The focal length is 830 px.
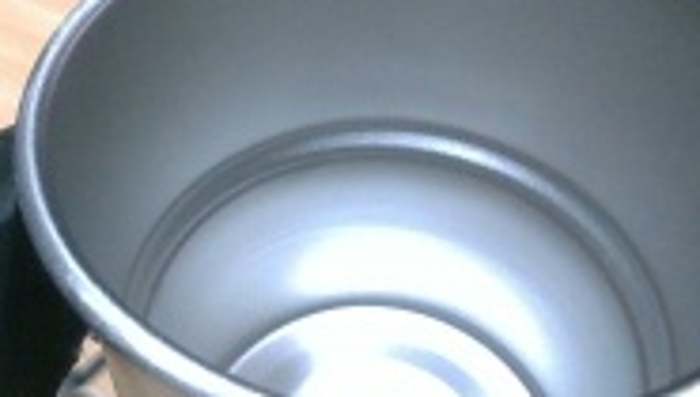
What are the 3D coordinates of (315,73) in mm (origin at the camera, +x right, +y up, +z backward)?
(-5, 19, -123)

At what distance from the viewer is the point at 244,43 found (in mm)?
110

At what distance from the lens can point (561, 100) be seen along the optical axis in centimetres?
11.7

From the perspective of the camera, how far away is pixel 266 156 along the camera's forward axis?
0.128 meters

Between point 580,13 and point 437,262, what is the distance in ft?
0.176

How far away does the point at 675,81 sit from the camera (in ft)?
0.318

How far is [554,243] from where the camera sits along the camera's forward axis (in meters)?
0.130

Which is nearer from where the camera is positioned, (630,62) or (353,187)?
(630,62)

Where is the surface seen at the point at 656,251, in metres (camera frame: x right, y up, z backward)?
(0.039, -0.007, -0.107)

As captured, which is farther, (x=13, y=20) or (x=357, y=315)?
(x=13, y=20)

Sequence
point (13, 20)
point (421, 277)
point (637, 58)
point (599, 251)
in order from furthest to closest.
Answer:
point (13, 20) → point (421, 277) → point (599, 251) → point (637, 58)

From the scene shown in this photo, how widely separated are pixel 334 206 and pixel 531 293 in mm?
35

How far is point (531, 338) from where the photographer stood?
0.444ft

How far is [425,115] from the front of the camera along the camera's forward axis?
5.17 inches

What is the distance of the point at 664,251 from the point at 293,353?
0.063m

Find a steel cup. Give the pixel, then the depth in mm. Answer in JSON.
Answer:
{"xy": [425, 296], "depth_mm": 146}

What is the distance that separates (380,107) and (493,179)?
0.85 inches

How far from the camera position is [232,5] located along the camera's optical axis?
0.104 metres
